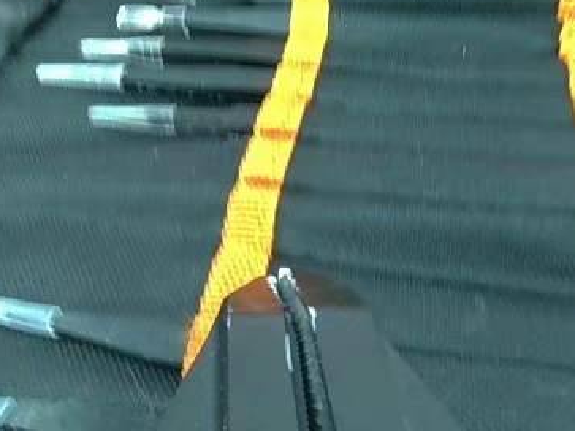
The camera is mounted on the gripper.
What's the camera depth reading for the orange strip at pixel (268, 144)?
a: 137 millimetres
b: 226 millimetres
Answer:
a: 137 millimetres
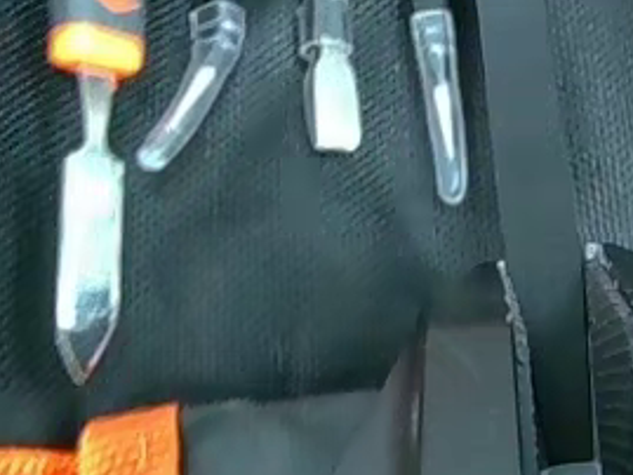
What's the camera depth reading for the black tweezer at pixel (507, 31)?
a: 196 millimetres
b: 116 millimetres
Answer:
b: 116 millimetres
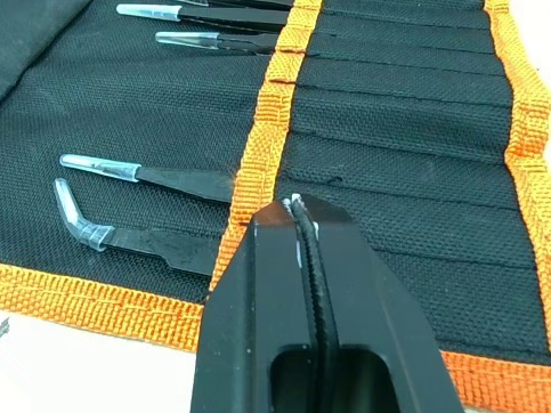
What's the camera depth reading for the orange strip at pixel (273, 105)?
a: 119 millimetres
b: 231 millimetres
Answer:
a: 119 millimetres
